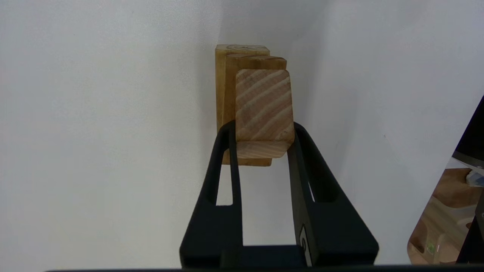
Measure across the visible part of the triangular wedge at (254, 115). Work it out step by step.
True size ≈ 2.5 cm
Edges: (234, 117), (292, 113)
Apparent size = √((292 - 234)² + (117 - 113)²) = 58 px
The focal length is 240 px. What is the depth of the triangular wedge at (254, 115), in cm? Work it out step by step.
Depth = focal length × true size / apparent size = 240 × 2.5 / 58 = 10.3 cm
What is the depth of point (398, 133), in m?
0.186
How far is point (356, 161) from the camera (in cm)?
19.5
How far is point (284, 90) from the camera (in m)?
0.108
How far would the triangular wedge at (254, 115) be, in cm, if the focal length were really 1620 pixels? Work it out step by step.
Depth = focal length × true size / apparent size = 1620 × 2.5 / 58 = 69.8 cm
